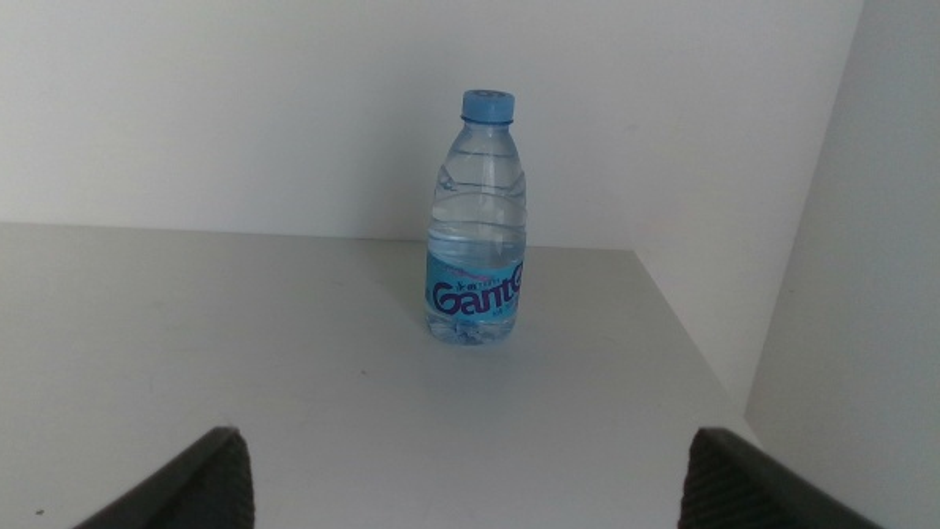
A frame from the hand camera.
- Is the target, the bottle at x=477, y=210, left or right of where the fingers are?
[A] right
[B] left
- A
- Is the gripper going to be short of the bottle at x=477, y=210 even after moving 20 centimetres in the direction it points?
[A] No
[B] Yes
- B
